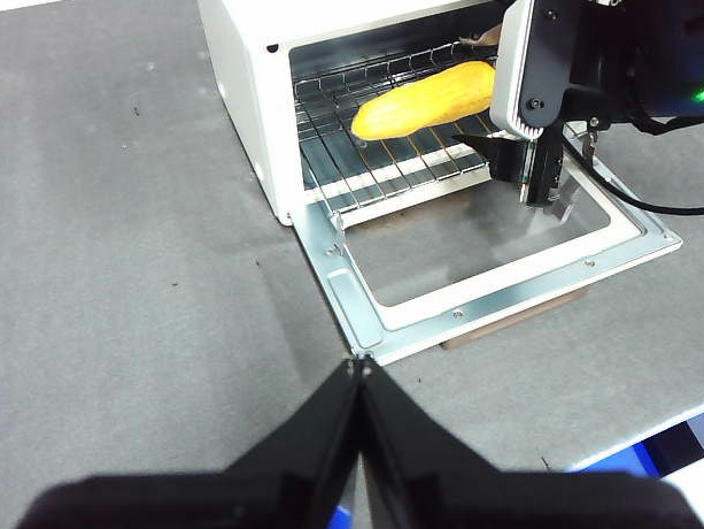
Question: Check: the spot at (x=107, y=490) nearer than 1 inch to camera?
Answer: No

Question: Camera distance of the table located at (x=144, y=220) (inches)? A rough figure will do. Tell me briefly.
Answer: The distance from the camera to the table located at (x=144, y=220) is 19 inches.

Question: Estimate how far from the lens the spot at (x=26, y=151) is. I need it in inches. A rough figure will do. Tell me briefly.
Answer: From where the picture was taken, the spot at (x=26, y=151) is about 21 inches away.

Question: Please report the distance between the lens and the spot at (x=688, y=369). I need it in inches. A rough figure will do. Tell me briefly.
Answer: Measured from the camera, the spot at (x=688, y=369) is 16 inches away.

